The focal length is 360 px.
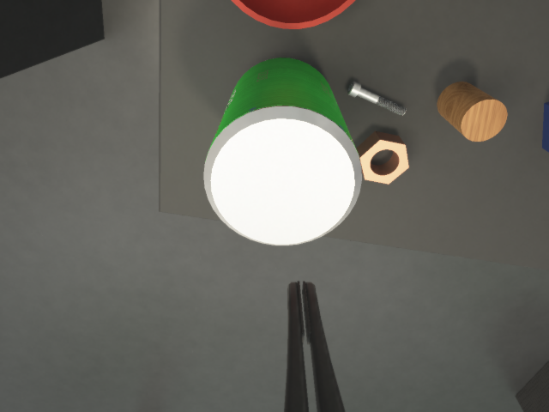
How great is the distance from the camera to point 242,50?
0.239 metres

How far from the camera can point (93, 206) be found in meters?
1.088

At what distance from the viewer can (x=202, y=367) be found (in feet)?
4.968

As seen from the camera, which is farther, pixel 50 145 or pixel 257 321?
pixel 257 321

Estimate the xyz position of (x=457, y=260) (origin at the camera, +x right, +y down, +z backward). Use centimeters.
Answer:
(59.2, 17.6, -117.7)

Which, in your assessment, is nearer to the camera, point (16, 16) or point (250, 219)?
point (250, 219)

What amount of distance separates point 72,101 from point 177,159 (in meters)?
0.802

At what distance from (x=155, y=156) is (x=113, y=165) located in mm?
125

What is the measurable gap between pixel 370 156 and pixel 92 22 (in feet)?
2.515

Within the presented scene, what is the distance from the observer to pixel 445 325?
1347mm

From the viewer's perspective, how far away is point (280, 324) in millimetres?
1358

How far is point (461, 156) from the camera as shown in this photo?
0.277 meters

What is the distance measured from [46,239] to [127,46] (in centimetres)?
68.9

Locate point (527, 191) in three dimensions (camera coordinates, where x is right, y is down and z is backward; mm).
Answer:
(204, -11, -292)

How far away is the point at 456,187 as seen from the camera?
0.291 meters

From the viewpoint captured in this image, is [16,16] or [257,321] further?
[257,321]

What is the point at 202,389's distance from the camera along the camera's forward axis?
1600 millimetres
